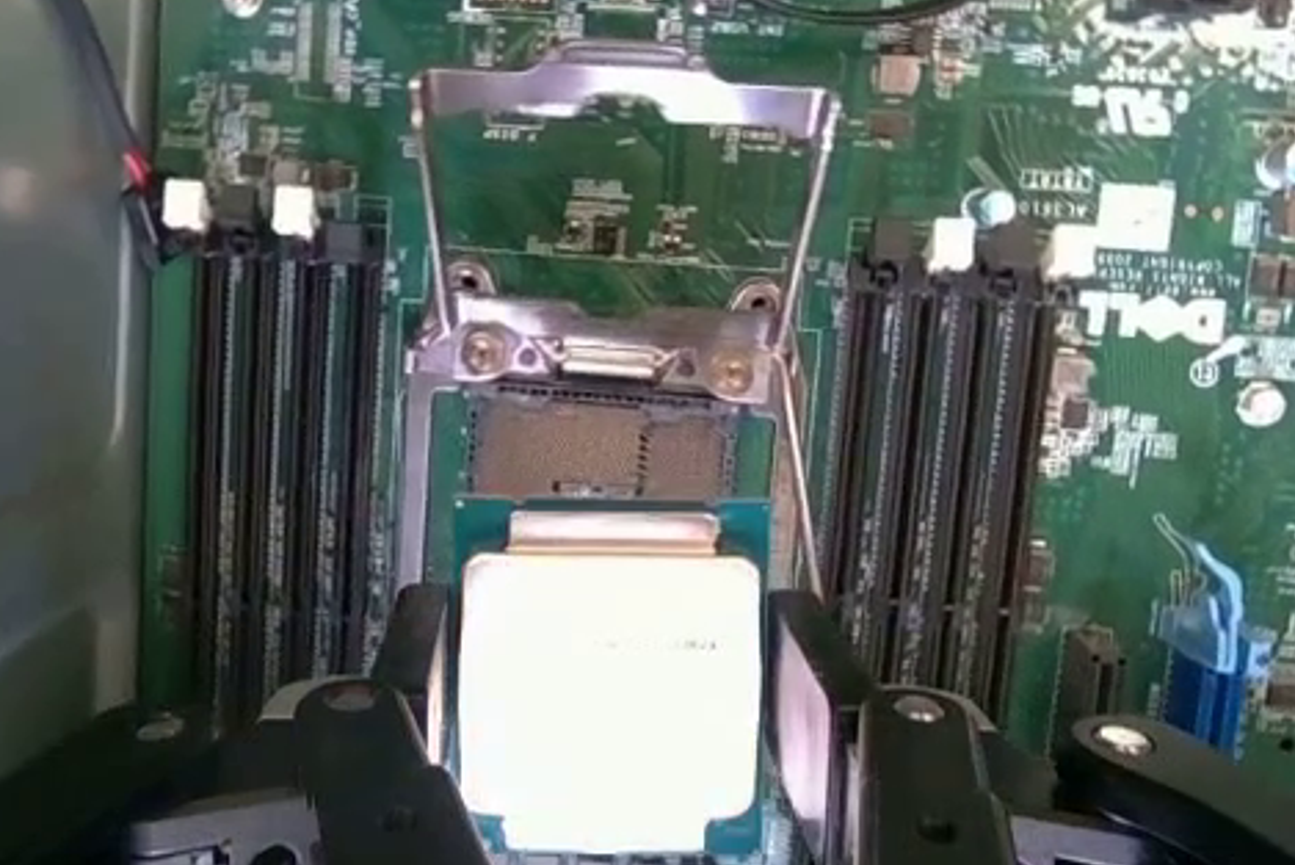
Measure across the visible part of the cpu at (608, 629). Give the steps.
True size ~ 4.3 cm
Opposite edges: (608, 509), (608, 852)
Apparent size = 852 - 509 = 343 px
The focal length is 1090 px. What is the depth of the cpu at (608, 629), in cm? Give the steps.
Distance = focal length * true size / apparent size = 1090 * 4.3 / 343 = 13.7 cm
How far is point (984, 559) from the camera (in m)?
0.207
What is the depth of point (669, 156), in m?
0.207
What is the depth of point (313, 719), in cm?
10.2
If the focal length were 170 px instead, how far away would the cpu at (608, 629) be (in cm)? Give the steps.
Distance = focal length * true size / apparent size = 170 * 4.3 / 343 = 2.1 cm
